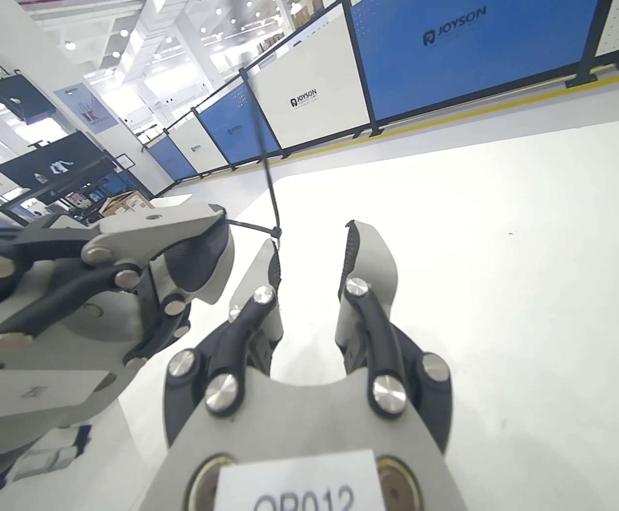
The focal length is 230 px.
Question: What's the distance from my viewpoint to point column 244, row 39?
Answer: 15.4 ft

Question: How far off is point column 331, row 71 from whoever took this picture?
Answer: 6.6 ft

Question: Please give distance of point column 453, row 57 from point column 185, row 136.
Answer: 11.9 ft

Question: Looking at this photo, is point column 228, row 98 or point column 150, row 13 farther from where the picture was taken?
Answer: point column 150, row 13

